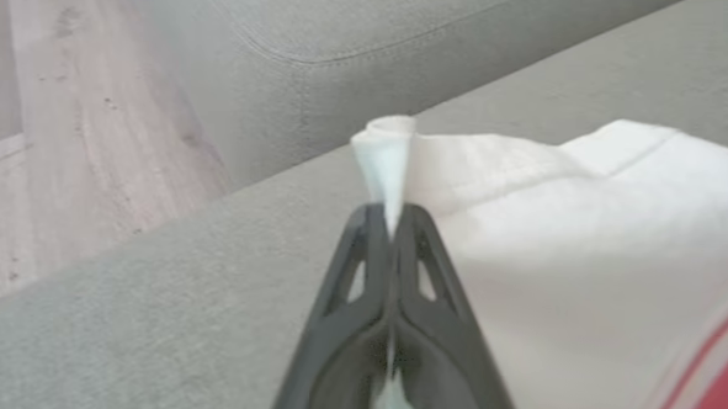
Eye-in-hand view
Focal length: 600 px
Q1. How far away does pixel column 675, row 67 sit from the point where this was shot, in cm?
A1. Approximately 33.9 cm.

Q2. How far from the camera would you say pixel column 30, row 28 is, in cm?
A2. Approximately 128.9 cm.

Q3. Pixel column 283, row 59 or pixel column 432, row 354, which one's closer?
A3. Pixel column 432, row 354.

Q4. From the camera's viewpoint, is pixel column 150, row 371 closer in than pixel column 22, row 53? Write 1 for yes and 0 for no.
A4. 1

Q5. distance from pixel column 22, row 53 to pixel column 16, row 41, in cm?
A5. Approximately 6.6 cm.

Q6. How far from pixel column 432, row 354 is pixel column 30, row 28, in cm?
A6. Approximately 146.7 cm.

Q7. Can you estimate how far pixel column 150, row 371 is from pixel column 675, row 67, in cm?
A7. Approximately 31.7 cm.

Q8. Please tell me the depth of pixel column 16, row 41 as seen from the camera. I need it in cm.
A8. Approximately 125.3 cm.

